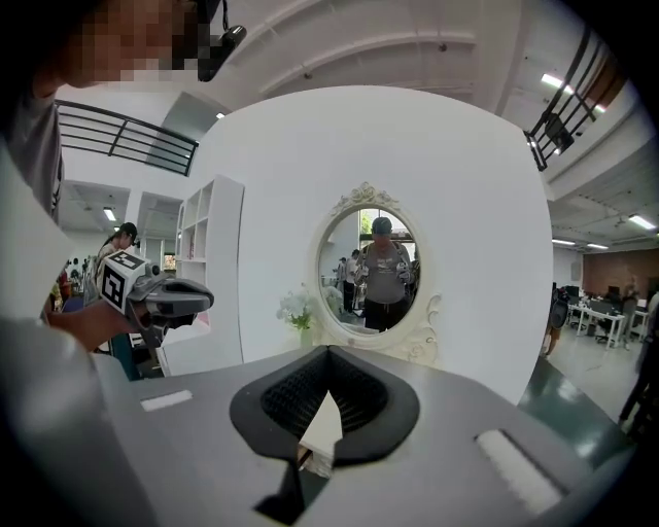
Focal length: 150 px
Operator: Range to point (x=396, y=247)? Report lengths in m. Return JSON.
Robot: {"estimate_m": 0.631}
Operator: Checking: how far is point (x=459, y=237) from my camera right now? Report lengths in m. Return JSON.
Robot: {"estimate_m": 0.522}
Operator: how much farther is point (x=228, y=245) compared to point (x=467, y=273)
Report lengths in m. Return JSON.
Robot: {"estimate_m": 0.567}
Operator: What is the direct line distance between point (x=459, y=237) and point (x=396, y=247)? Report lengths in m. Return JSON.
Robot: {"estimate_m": 0.267}
